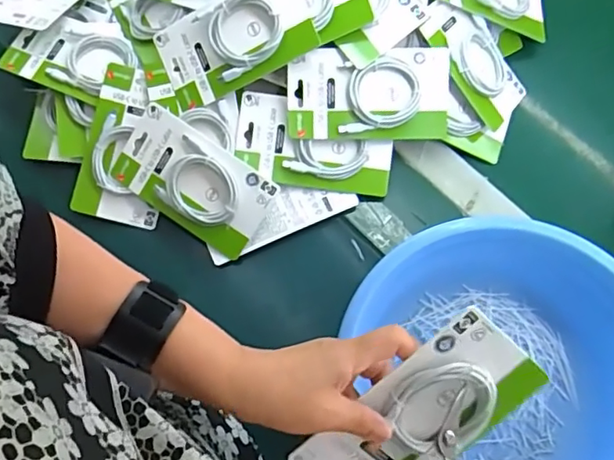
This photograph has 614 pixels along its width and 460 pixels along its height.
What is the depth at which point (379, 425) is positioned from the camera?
1.277 ft

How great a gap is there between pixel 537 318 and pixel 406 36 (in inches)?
13.79

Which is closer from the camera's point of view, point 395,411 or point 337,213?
point 395,411

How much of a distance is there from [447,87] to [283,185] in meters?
0.223

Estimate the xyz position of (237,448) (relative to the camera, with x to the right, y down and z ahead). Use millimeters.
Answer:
(-52, 164, 420)

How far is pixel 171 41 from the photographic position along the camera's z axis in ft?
2.149

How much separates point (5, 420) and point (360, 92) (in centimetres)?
52.4

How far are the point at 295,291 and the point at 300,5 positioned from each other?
32.3 cm

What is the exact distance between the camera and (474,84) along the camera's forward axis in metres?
0.658

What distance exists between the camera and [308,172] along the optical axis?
64.9cm

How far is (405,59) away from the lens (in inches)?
24.98

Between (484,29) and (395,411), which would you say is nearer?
(395,411)

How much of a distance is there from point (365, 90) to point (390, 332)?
1.112ft

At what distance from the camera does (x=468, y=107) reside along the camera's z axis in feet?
2.245

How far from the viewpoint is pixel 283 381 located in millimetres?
363

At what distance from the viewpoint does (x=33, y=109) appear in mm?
724

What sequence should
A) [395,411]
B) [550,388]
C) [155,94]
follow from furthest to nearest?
1. [155,94]
2. [550,388]
3. [395,411]

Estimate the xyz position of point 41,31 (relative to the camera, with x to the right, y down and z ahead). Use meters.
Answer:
(-0.325, -0.243, 0.683)

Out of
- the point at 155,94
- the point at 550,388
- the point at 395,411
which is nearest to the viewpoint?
the point at 395,411

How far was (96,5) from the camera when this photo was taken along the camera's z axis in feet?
2.451

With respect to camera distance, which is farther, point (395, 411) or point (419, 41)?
point (419, 41)

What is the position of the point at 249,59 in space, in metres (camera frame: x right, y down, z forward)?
(-0.064, -0.190, 0.620)

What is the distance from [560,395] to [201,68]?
0.540 m
